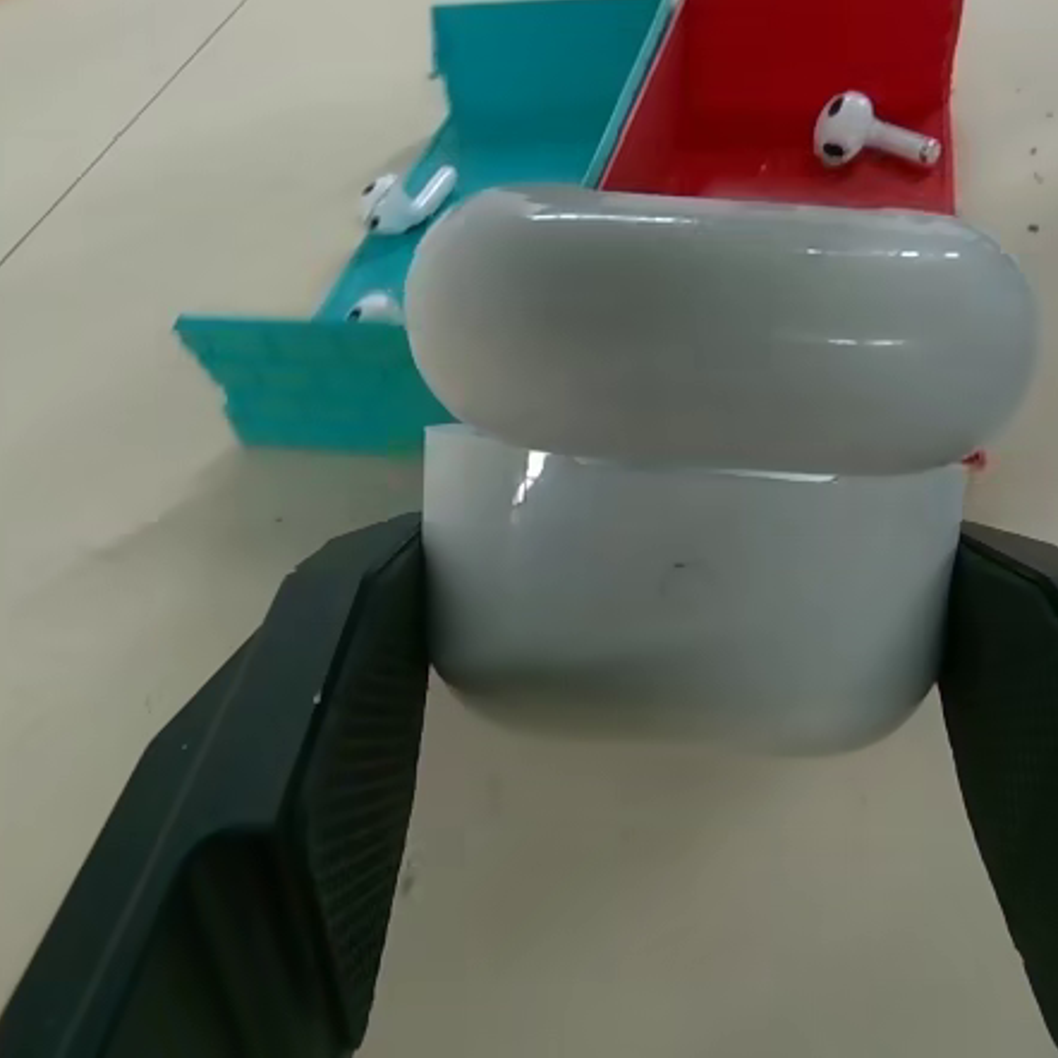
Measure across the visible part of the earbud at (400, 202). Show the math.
Physical size: about 3.3 cm
Endpoints: (360, 208), (445, 197)
Apparent size = sqrt((445 - 360)^2 + (208 - 197)^2) = 86 px
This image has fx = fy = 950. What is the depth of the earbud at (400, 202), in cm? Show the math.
Depth = focal length * physical size / apparent size = 950 * 3.3 / 86 = 36.5 cm
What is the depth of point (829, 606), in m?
0.082
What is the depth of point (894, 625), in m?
0.084
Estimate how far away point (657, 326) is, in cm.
7.5
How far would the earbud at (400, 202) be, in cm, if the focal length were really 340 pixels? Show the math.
Depth = focal length * physical size / apparent size = 340 * 3.3 / 86 = 13.0 cm
